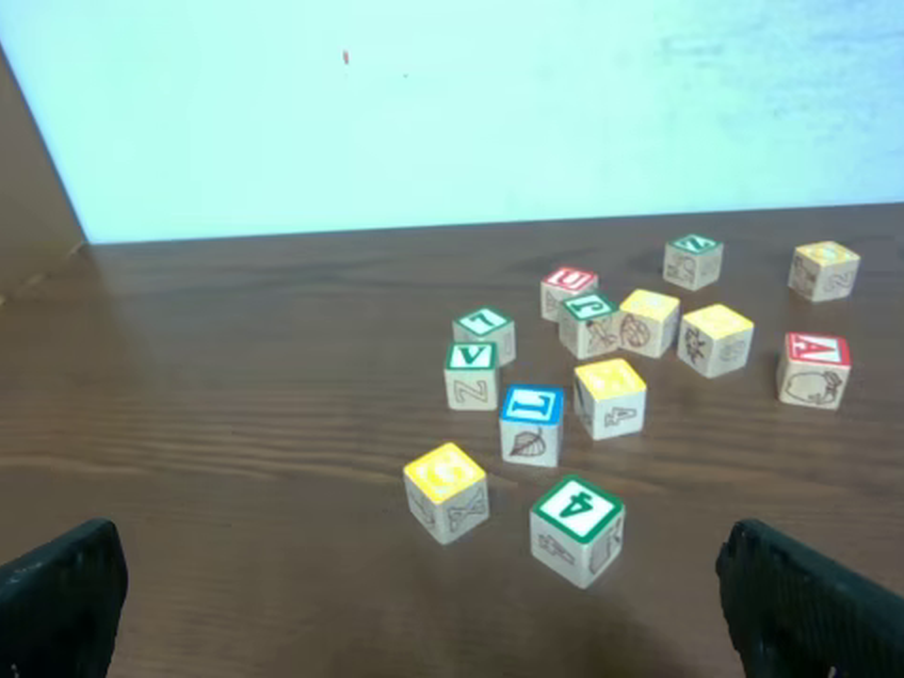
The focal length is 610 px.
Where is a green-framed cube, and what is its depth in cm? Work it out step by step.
Position in the image: (577, 524)
Opposite edges: (539, 501), (616, 558)
Size in pixels = sqrt((616 - 539)^2 + (558 - 501)^2) = 96 px
Physical size ≈ 4.3 cm
Depth = focal length * physical size / size in pixels = 610 * 4.3 / 96 = 27.3 cm
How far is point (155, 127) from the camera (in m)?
0.62
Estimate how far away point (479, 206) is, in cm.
60.7
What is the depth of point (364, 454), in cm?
35.3
